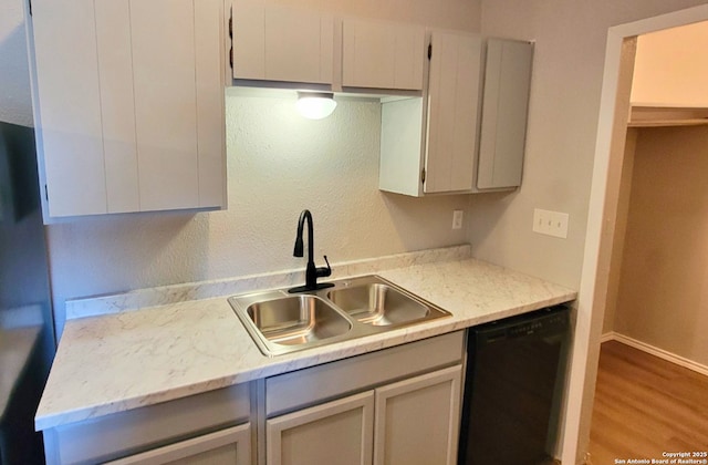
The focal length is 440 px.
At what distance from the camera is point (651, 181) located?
3.39 metres

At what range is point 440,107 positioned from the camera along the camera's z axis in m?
2.01

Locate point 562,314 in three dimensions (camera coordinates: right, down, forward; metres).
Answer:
(0.97, 0.38, 2.06)

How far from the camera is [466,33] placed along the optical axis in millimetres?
2014

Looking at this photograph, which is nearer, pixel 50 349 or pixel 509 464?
pixel 50 349

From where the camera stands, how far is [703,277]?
318 centimetres

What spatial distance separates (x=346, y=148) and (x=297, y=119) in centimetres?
30

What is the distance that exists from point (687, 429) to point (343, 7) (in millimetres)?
2977

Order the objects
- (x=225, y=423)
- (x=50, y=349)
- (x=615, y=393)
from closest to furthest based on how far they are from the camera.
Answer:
1. (x=225, y=423)
2. (x=50, y=349)
3. (x=615, y=393)

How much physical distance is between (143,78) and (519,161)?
1761 millimetres

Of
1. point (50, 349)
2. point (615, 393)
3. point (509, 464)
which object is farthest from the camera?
point (615, 393)

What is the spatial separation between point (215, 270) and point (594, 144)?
178cm

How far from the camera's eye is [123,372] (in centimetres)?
132

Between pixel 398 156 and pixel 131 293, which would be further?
pixel 398 156

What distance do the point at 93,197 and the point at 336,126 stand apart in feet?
3.69

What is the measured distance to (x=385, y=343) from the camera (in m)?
1.59

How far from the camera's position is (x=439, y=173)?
207 cm

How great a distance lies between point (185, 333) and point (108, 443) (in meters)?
0.43

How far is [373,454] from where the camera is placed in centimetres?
168

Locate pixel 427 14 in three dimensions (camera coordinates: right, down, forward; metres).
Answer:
(0.38, -1.14, 2.31)

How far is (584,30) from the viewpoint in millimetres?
1975

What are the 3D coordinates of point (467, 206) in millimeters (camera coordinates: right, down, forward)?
(676, -155, 2637)

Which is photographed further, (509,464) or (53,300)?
(509,464)
